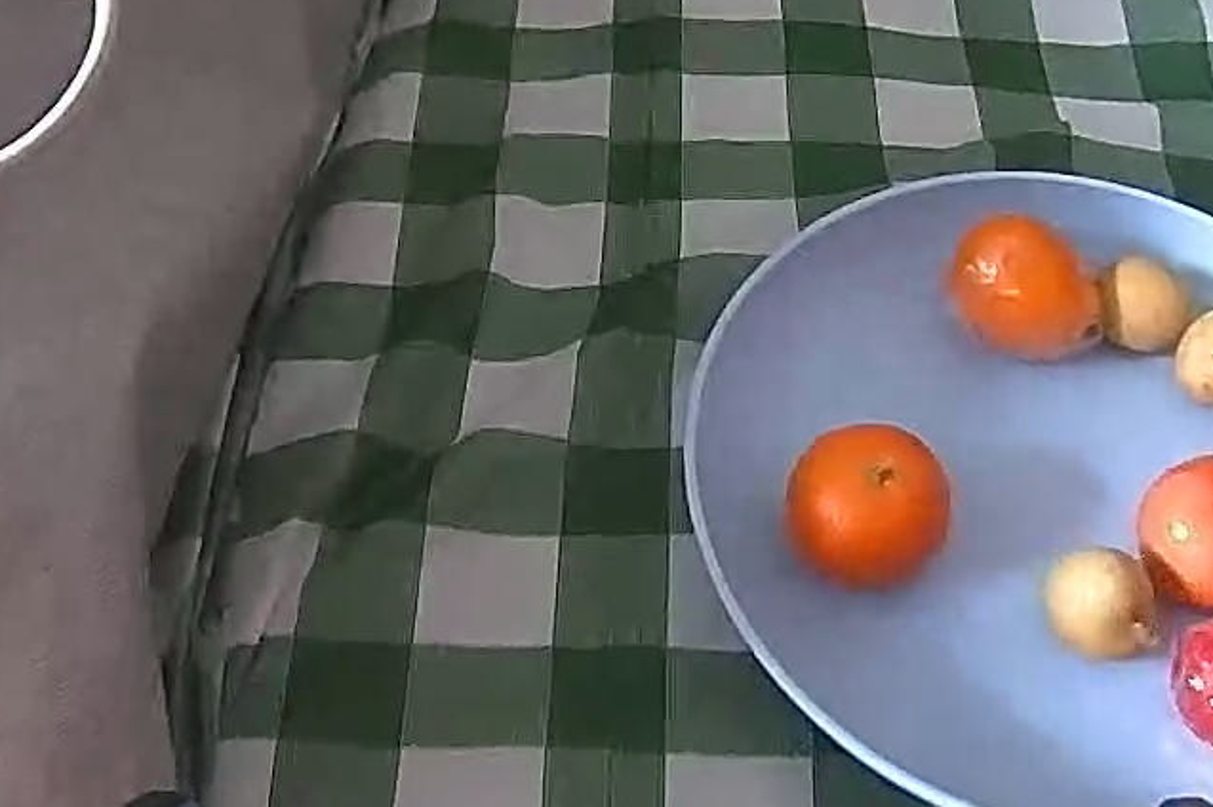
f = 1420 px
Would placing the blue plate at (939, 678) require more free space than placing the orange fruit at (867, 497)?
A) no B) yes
B)
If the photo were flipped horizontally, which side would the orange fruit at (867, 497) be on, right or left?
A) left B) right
A)
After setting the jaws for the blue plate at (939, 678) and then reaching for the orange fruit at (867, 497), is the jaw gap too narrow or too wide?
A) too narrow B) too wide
B)
